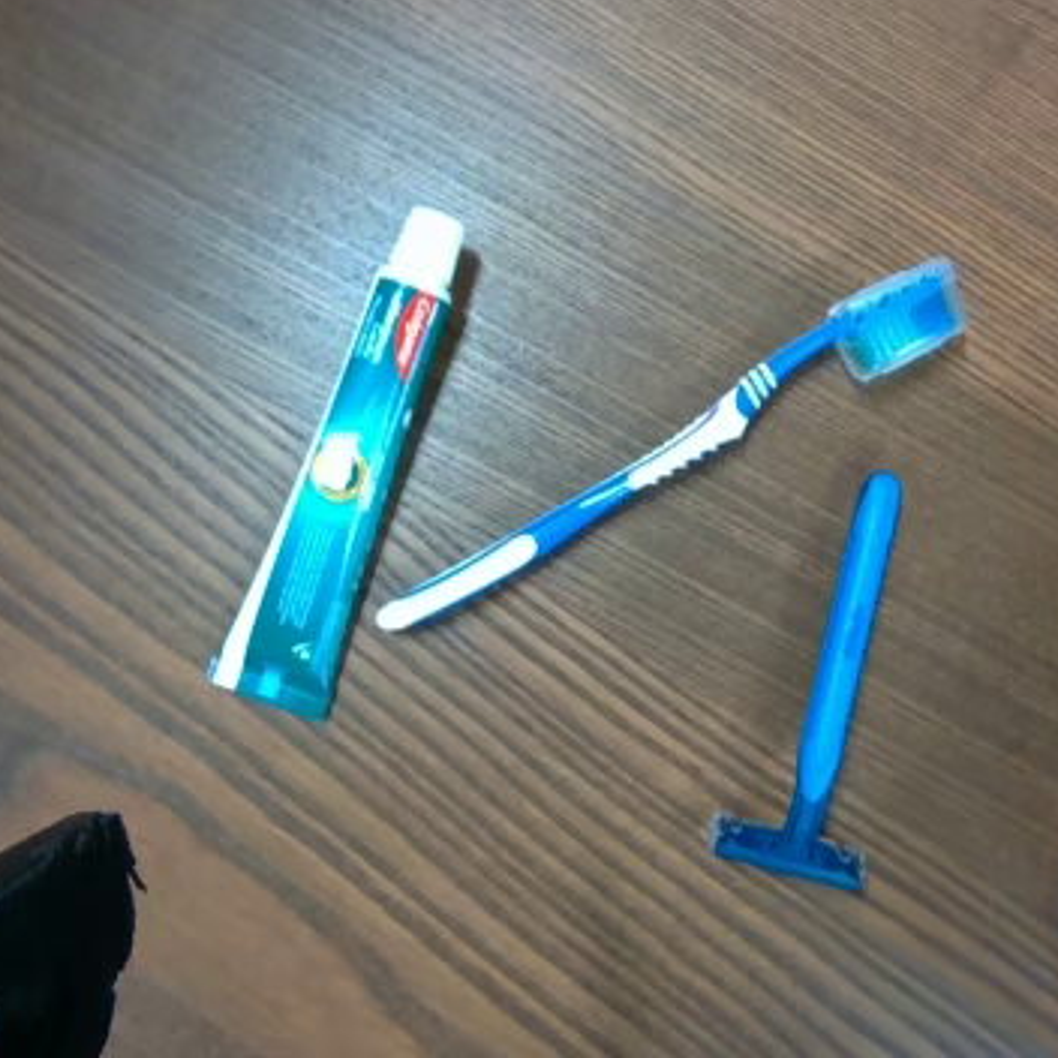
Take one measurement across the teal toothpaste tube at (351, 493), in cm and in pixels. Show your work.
Physical span ≈ 14.1 cm
Opposite edges: (263, 701), (461, 237)
Span in pixels = sqrt((461 - 263)^2 + (701 - 237)^2) = 504 px
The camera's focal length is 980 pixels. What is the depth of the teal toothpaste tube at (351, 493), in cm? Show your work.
Distance from the camera = focal length * physical span / span in pixels = 980 * 14.1 / 504 = 27.4 cm
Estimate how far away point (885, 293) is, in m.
0.269
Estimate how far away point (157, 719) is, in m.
0.277
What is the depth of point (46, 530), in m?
0.282
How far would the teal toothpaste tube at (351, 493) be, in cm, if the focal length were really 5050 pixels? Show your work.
Distance from the camera = focal length * physical span / span in pixels = 5050 * 14.1 / 504 = 141.3 cm
